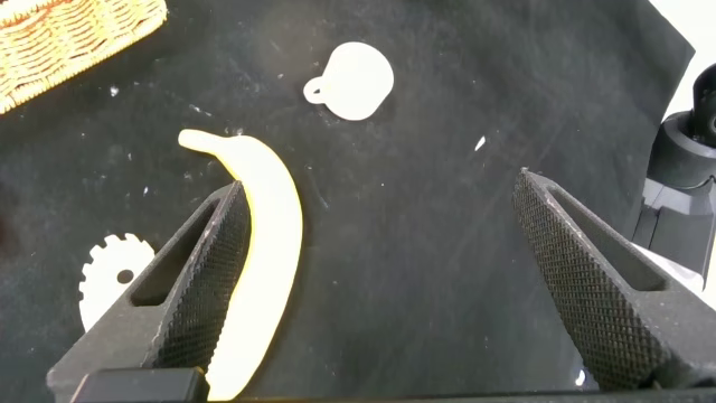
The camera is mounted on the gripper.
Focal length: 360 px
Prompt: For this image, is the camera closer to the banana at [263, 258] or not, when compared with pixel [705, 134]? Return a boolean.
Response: true

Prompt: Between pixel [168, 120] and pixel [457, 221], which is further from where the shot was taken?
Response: I think pixel [457, 221].

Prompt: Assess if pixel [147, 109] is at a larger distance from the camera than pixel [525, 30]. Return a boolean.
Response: false

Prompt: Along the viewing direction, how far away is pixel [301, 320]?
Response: Looks like 25.1 cm.

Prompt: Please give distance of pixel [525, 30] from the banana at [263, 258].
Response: 42.9 cm or so.

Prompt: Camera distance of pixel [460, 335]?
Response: Around 28.8 cm.

